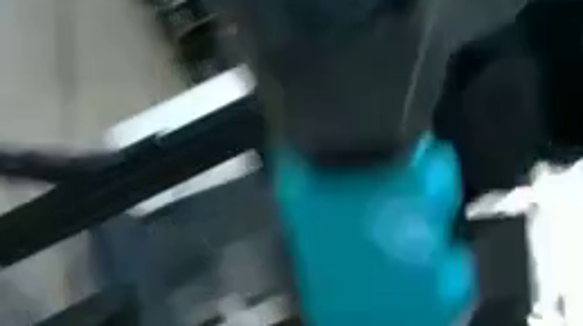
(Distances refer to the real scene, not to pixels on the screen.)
As the crow flies, the point at <145, 39> to the point at <109, 198> is 504.4 centimetres.
As the crow flies, the point at <410, 293> to the point at <46, 207> is 55.0 centimetres.
As the crow flies, the point at <1, 322> to the point at <167, 16> is 556.4 centimetres.
Judging by eye, the point at <109, 198> is 61.0 centimetres from the camera.
